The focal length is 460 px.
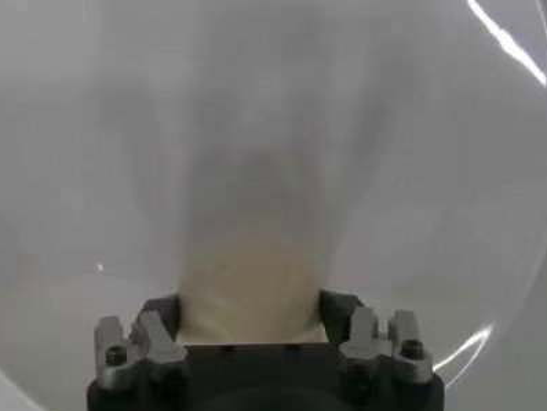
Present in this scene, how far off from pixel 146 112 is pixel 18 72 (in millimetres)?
62

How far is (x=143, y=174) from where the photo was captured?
9.03 inches

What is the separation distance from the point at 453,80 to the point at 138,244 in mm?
186

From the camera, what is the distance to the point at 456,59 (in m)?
0.24

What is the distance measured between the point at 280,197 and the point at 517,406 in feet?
0.63

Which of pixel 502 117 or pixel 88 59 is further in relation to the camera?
pixel 502 117

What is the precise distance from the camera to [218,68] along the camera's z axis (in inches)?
9.08

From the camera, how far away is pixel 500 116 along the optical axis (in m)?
0.24

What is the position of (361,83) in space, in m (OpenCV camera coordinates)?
(0.046, -0.064, 0.243)

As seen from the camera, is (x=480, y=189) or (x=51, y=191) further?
(x=480, y=189)

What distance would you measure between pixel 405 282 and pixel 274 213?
0.270 ft

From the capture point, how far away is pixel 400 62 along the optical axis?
242mm

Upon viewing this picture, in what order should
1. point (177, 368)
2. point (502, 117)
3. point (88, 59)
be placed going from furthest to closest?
point (502, 117) → point (88, 59) → point (177, 368)

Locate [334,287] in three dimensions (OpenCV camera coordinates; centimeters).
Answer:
(3.3, 4.5, 25.2)

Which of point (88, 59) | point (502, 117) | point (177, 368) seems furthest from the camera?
point (502, 117)

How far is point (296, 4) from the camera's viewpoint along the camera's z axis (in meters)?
0.23

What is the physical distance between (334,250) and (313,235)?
0.01 metres

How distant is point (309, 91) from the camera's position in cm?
24.0

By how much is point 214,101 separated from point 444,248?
147 mm

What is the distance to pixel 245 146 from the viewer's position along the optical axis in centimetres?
23.8

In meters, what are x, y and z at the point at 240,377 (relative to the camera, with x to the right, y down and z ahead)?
(-0.011, 0.058, 0.152)

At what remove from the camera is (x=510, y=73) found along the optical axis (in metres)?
0.24
